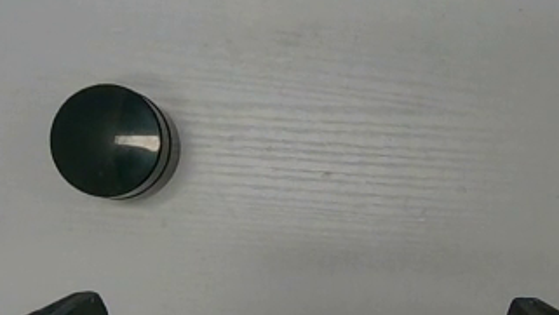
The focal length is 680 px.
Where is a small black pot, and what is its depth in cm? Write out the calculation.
Pixel: (112, 140)
Edge pixels: (51, 140), (171, 140)
Size in the image = 171 − 51 = 120 px
Actual size ≈ 4.7 cm
Distance from the camera = focal length × actual size ÷ size in the image = 680 × 4.7 ÷ 120 = 26.6 cm
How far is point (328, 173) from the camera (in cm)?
29.8
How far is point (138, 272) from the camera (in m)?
0.298
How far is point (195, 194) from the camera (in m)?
0.298
